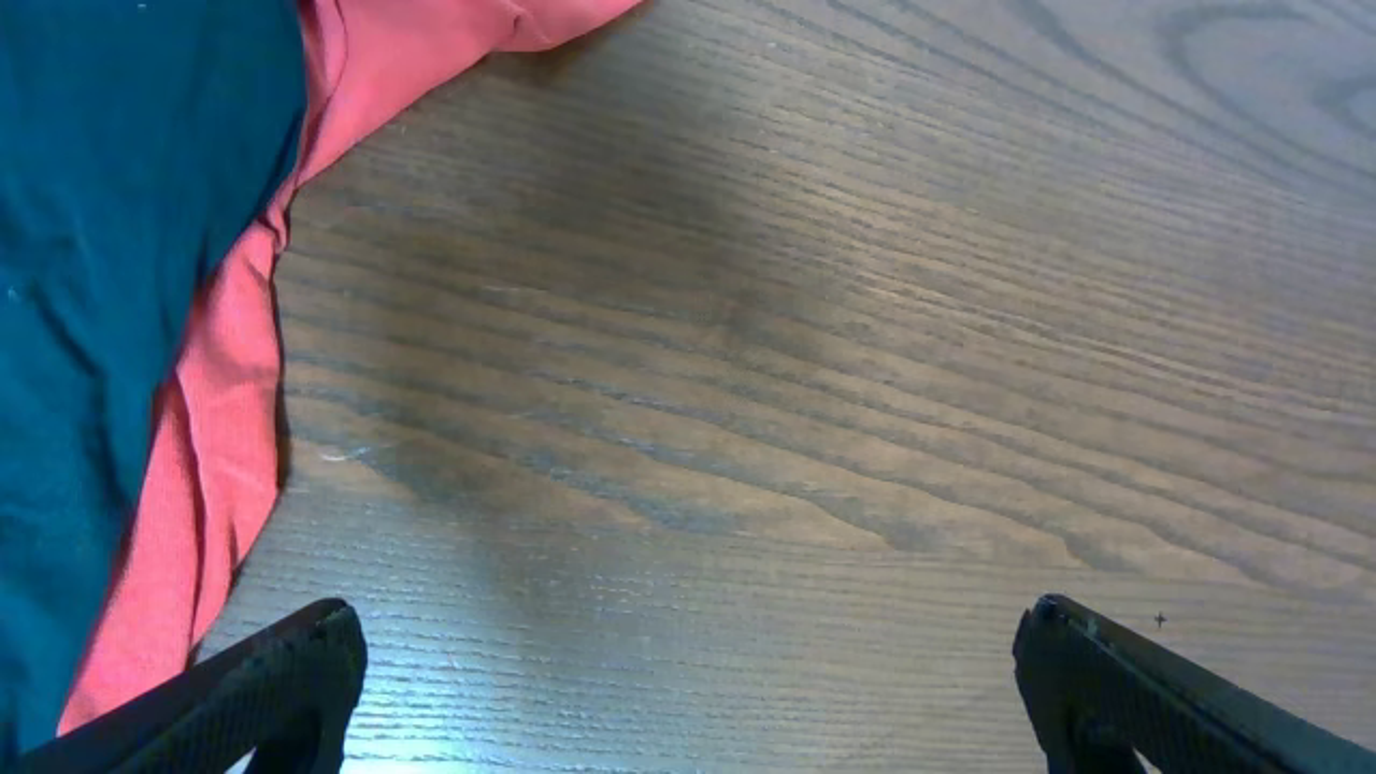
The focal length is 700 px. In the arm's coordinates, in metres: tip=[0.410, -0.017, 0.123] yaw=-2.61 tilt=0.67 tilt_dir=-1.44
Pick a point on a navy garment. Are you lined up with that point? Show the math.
Navy garment: at (151, 84)
Going straight down, the gripper lands at: (566, 558)
Error right in the image ~ -0.112 m
Error up in the image ~ 0.119 m
Image right, in the arm's axes = (cos(yaw), sin(yaw)) = (cos(-2.61), sin(-2.61)) = (-0.862, -0.507)
Image up, in the arm's axes = (-sin(yaw), cos(yaw)) = (0.507, -0.862)
Move = error right * image right + error up * image up = -0.112 * (-0.862, -0.507) + 0.119 * (0.507, -0.862) = (0.157, -0.046) m
New position = tip + move = (0.410, -0.017) + (0.157, -0.046) = (0.567, -0.063) m
Length of the move = sqrt(0.157**2 + (-0.046)**2) = 0.164 m
Lined up (within 0.02 m)? 0.164 >= 0.02, so no
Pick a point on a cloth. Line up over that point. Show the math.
Cloth: at (390, 46)
Going straight down, the gripper lands at: (566, 558)
Error right in the image ~ -0.061 m
Error up in the image ~ 0.154 m
Image right, in the arm's axes = (cos(yaw), sin(yaw)) = (cos(-2.61), sin(-2.61)) = (-0.862, -0.507)
Image up, in the arm's axes = (-sin(yaw), cos(yaw)) = (0.507, -0.862)
Move = error right * image right + error up * image up = -0.061 * (-0.862, -0.507) + 0.154 * (0.507, -0.862) = (0.131, -0.102) m
New position = tip + move = (0.410, -0.017) + (0.131, -0.102) = (0.541, -0.119) m
Length of the move = sqrt(0.131**2 + (-0.102)**2) = 0.166 m
Lined up already (within 0.02 m)? 0.166 >= 0.02, so no
